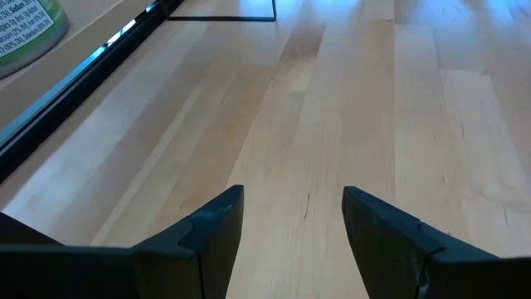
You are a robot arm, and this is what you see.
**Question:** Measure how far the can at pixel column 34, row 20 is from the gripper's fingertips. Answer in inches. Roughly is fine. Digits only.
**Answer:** 6

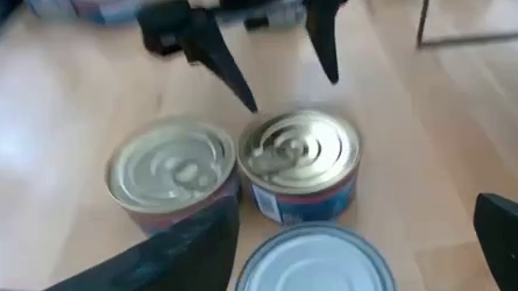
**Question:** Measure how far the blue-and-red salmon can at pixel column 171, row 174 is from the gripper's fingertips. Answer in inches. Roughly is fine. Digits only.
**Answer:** 7

